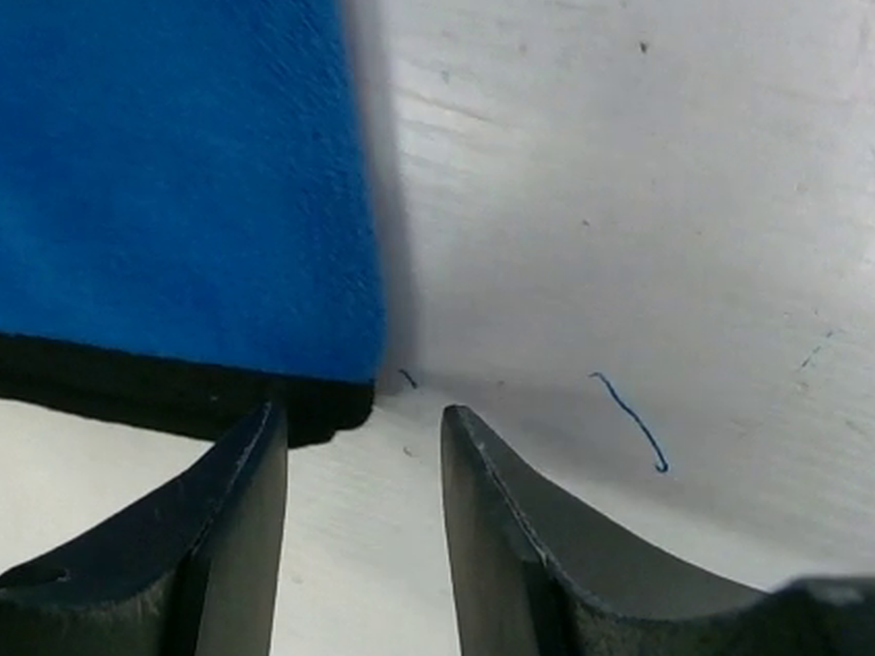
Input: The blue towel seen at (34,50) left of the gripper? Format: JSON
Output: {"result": true}
